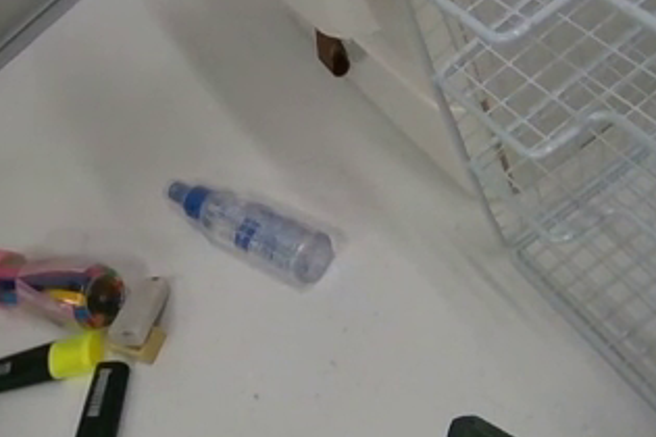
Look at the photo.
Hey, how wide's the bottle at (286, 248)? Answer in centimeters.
3.2 cm.
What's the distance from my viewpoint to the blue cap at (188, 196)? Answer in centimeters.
53.1 cm.
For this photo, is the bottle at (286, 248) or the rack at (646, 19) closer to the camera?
The rack.
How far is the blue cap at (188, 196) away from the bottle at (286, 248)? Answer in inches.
3.5 in.
